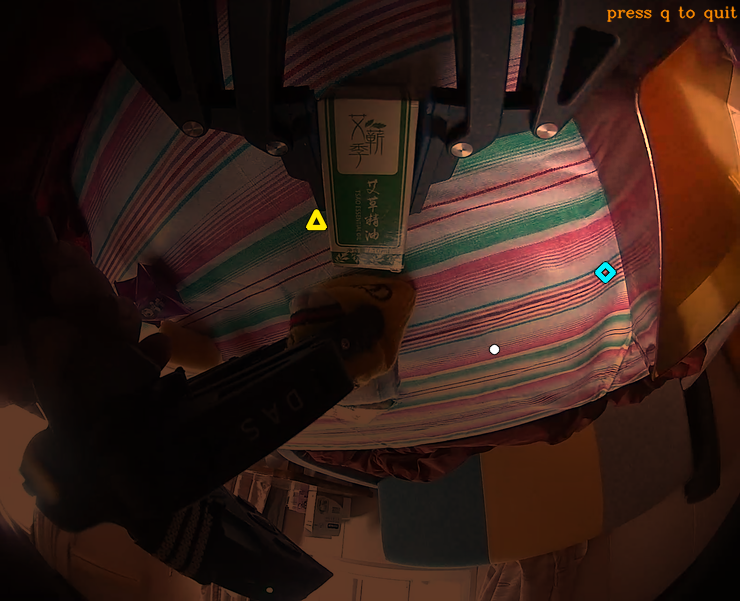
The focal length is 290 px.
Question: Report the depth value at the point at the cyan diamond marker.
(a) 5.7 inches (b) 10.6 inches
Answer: a

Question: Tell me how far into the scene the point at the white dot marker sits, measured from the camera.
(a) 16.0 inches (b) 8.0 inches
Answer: b

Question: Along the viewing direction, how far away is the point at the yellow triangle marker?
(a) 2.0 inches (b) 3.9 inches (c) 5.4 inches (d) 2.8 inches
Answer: c

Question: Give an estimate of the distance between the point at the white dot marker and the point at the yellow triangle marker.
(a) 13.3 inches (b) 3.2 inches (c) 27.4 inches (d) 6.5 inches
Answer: d

